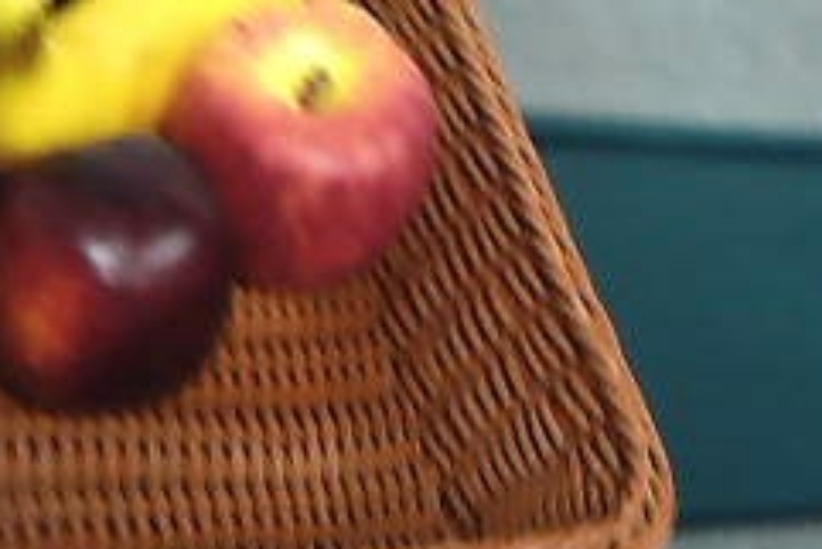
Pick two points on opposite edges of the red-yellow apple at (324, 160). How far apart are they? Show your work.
True size: about 7.0 cm
Edges: (246, 12), (374, 256)
Size in pixels = sqrt((374 - 246)^2 + (256 - 12)^2) = 276 px
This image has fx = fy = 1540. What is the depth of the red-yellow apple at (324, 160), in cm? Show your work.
Distance = focal length * true size / size in pixels = 1540 * 7.0 / 276 = 39.1 cm
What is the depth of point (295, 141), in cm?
37.9
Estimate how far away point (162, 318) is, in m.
0.35
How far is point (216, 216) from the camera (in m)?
0.36
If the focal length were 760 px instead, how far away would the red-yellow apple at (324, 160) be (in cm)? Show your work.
Distance = focal length * true size / size in pixels = 760 * 7.0 / 276 = 19.3 cm
